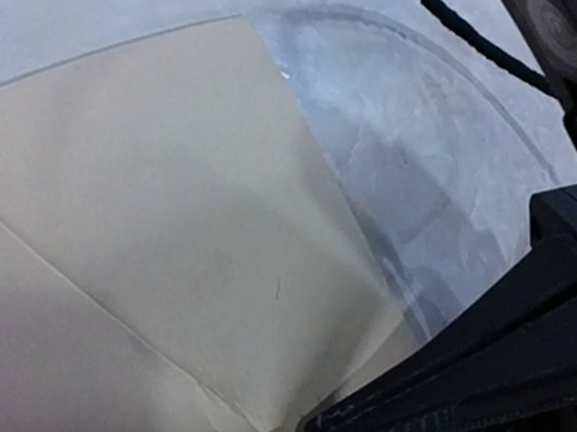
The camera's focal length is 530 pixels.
The spot at pixel (469, 294) appears at a camera distance of 173 millimetres.
Measured from the camera, the farther of the spot at pixel (357, 208) and the spot at pixel (162, 40) is the spot at pixel (357, 208).
From where the picture was taken, the spot at pixel (278, 264) is about 130 millimetres away.
The distance of the spot at pixel (278, 264) from the spot at pixel (140, 73) is about 58 millimetres.
The distance between the lens and the spot at pixel (153, 158) is 117 millimetres.
